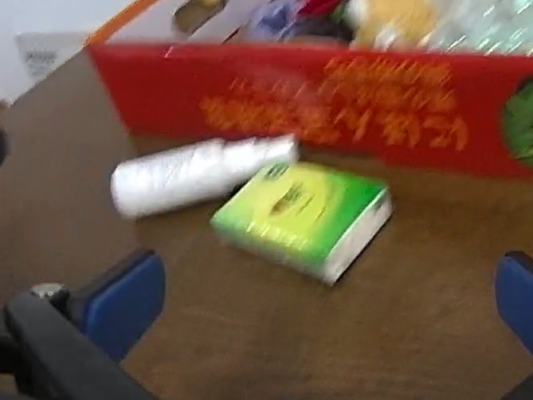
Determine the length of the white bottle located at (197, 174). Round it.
Around 4 inches long.
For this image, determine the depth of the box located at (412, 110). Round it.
About 11 inches from the camera.
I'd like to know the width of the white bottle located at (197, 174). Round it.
I'd put it at 1 inch.
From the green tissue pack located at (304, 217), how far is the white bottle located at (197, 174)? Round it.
Best guess: 3 inches.
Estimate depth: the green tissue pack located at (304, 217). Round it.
10 inches, roughly.
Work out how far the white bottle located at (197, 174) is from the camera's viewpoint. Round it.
12 inches.
